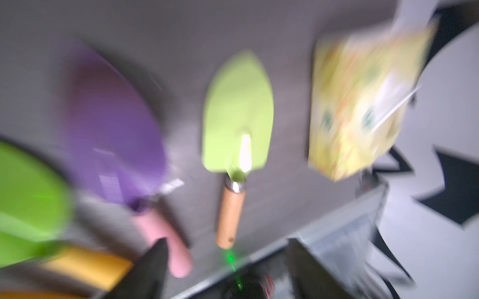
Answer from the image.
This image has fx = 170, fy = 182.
Tell me how wide the wooden handle at (232, 202) is. In cm, please. Round it. Return JSON.

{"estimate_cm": 2}

Can you tell how far the wooden handle at (232, 202) is from the camera? In cm, please. Round it. Return JSON.

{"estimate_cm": 18}

